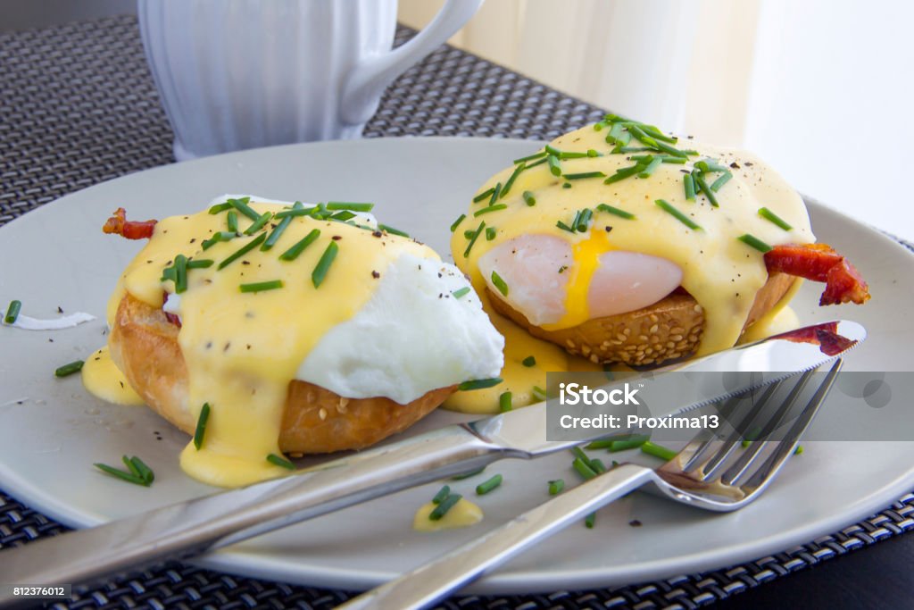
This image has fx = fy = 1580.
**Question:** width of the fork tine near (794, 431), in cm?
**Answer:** 0.3 cm

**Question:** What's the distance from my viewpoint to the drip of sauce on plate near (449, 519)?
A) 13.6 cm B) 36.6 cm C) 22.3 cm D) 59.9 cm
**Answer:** B

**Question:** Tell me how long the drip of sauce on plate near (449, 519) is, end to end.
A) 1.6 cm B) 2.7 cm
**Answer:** A

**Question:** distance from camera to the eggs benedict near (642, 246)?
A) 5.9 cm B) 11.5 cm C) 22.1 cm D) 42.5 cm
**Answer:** D

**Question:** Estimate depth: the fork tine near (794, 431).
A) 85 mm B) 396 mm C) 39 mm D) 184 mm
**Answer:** B

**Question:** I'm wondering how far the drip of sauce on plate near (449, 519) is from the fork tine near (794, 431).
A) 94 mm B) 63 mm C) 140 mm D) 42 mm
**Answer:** A

